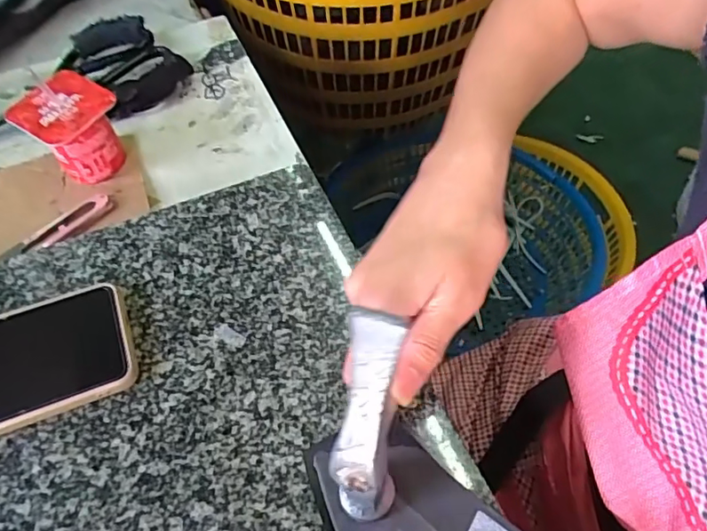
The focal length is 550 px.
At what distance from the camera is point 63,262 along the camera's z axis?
388 millimetres

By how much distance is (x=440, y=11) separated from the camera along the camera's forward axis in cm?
65.9

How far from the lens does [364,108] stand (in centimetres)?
79.7

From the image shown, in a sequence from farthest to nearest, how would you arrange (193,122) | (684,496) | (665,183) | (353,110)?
(665,183)
(353,110)
(193,122)
(684,496)

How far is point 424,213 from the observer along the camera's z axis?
0.940ft

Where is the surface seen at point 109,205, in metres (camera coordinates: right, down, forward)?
(-0.191, -0.047, 0.428)

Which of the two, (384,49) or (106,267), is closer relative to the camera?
(106,267)

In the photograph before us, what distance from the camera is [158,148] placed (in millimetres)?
477

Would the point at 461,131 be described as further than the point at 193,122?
No

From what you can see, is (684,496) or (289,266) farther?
(289,266)

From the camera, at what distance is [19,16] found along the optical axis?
60.0 cm

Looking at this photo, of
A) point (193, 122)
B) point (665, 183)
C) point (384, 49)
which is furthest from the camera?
point (665, 183)

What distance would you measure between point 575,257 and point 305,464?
93.0cm

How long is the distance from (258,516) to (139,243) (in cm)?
21.0

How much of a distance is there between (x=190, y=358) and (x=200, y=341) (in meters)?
0.013

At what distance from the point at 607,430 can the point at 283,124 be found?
1.144 ft

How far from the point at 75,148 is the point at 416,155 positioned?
0.812 m

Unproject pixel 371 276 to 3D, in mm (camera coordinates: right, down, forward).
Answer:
(9, 5, 277)

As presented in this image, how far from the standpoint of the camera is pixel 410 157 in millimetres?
1141

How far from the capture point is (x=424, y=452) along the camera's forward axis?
1.031 ft

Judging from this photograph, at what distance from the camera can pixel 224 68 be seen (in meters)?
0.535

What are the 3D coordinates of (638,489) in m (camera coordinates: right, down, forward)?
(0.160, 0.126, 0.307)

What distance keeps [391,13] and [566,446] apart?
19.61 inches
